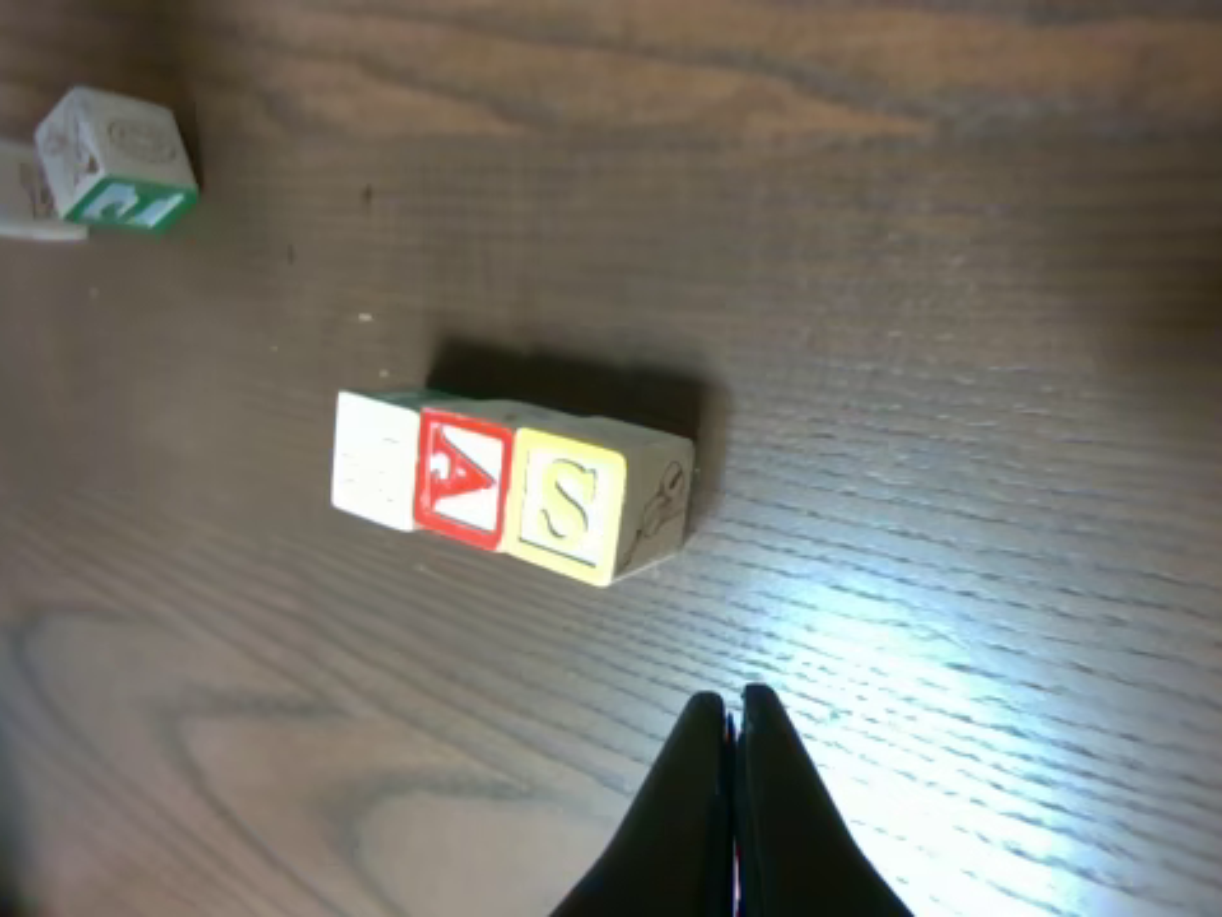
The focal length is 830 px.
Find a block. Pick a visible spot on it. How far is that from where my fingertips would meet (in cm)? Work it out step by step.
Where the fingertips would meet: pixel (716, 758), depth ≈ 9.5 cm
Block: pixel (110, 151), depth ≈ 25.0 cm
Ahead = object depth − fingertip depth = 25.0 − 9.5 = 15.5 cm
Right of the fingertips ≈ -18.5 cm
Down from the fingertips ≈ -12.7 cm
Total distance = √(ahead² + right² + down²) = √(15.5² + (-18.5)² + (-12.7)²) = 27.3 cm
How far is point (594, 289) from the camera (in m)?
0.206
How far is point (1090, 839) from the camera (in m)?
0.168
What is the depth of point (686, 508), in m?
0.201
